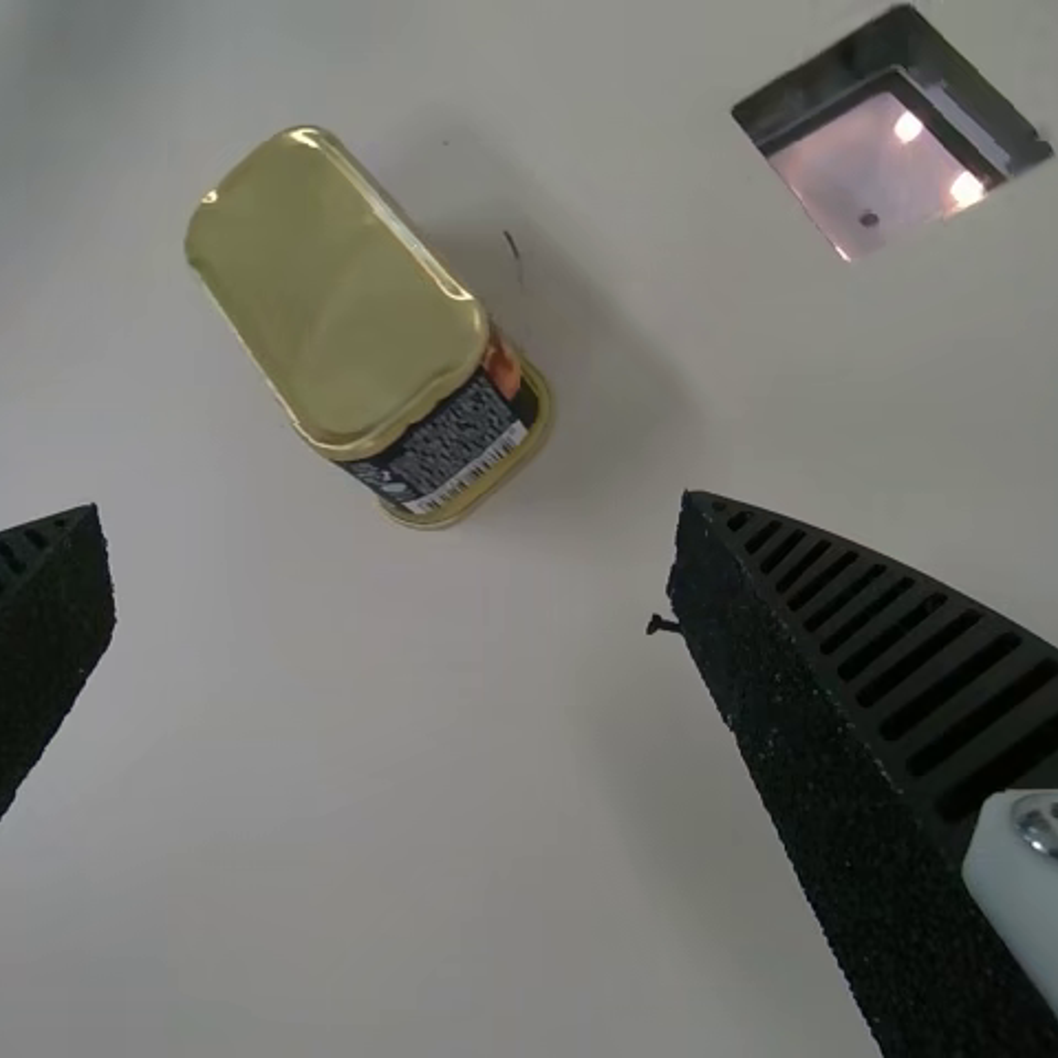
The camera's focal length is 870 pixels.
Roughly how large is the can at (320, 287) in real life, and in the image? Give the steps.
Real span ≈ 10.7 cm
Edges: (224, 178), (494, 487)
Apparent span = √((494 − 224)² + (487 − 178)²) = 410 px
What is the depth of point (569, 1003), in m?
0.191
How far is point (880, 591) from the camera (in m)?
0.090
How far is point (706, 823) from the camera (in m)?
0.191
